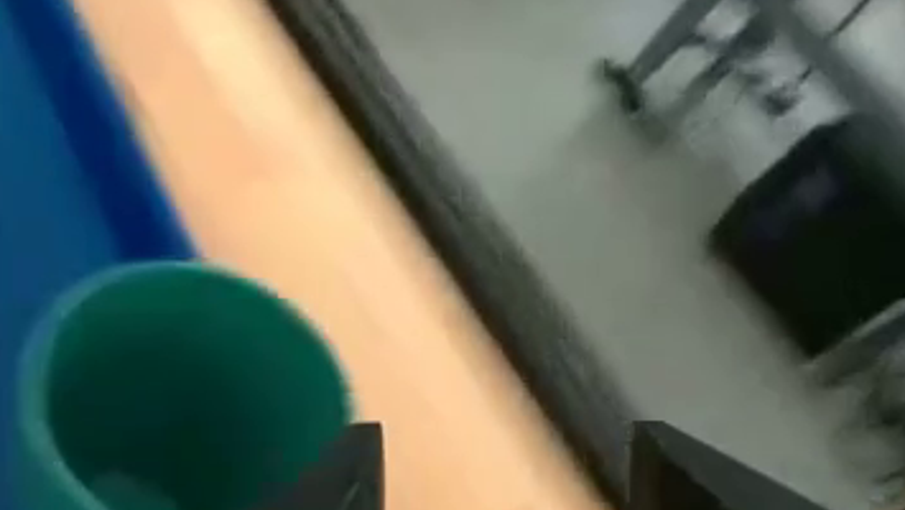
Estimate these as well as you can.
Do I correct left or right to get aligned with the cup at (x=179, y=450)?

The cup at (x=179, y=450)? left.

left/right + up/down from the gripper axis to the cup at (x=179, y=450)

Move the gripper 0.09 meters to the left and 0.07 meters down.

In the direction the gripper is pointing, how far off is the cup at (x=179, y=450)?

About 0.13 meters.

